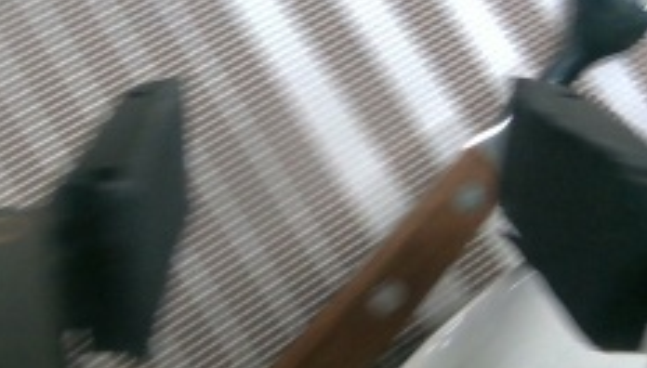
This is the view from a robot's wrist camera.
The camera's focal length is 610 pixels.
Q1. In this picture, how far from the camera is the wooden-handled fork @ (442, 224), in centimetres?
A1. ~13.5cm.

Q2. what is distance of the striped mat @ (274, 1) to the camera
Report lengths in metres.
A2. ~0.142m.

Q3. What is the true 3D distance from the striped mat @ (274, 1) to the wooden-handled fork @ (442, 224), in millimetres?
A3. ~64mm.

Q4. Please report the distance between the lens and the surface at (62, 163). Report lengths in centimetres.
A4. ~12.8cm.

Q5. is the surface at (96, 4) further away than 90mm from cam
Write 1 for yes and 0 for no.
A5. 1

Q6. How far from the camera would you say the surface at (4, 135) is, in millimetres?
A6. ~127mm.

